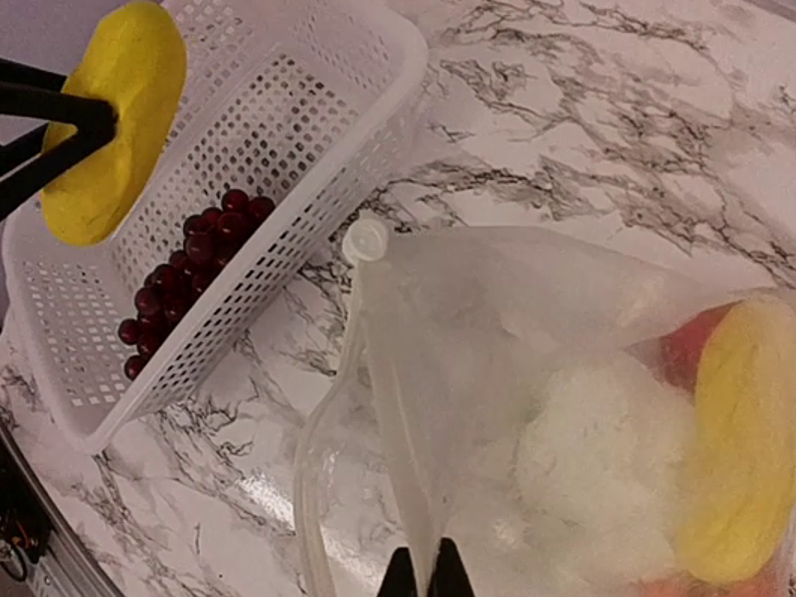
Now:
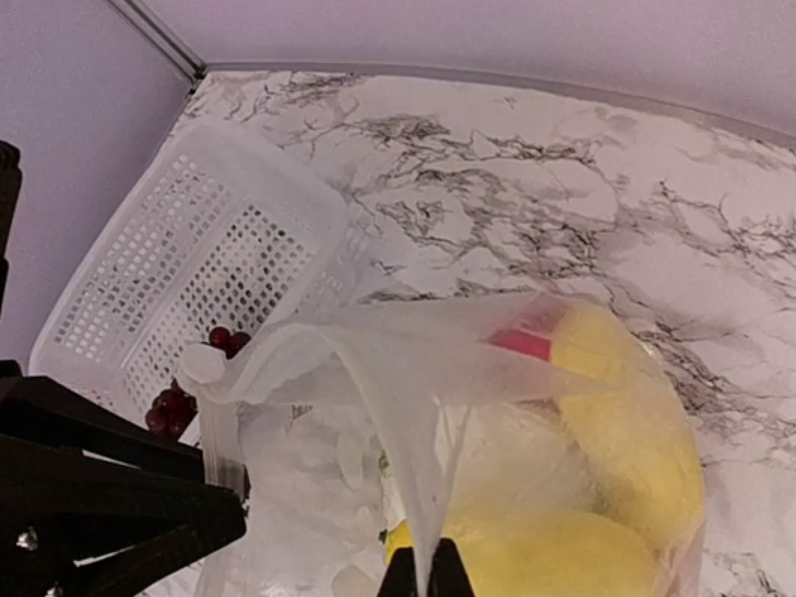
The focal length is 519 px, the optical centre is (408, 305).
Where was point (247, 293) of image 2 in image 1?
[270, 153]
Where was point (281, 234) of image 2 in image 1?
[319, 87]
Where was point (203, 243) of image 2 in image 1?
[221, 95]
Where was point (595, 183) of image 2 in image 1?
[708, 73]
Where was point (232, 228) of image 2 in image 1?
[257, 79]
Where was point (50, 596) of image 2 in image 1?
on the gripper
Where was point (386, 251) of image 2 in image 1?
[451, 114]
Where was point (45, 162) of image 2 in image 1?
[43, 9]
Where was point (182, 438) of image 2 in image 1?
[179, 327]
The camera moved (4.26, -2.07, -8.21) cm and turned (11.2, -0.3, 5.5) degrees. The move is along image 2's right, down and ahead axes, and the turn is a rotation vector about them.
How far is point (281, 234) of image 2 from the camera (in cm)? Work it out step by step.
Match in image 1: (319, 87)
Lens distortion: too large to triangulate
Estimated depth ≈ 50.8 cm
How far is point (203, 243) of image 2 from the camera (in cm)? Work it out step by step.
Match in image 1: (221, 95)
Lens distortion: too large to triangulate
Estimated depth ≈ 54.1 cm
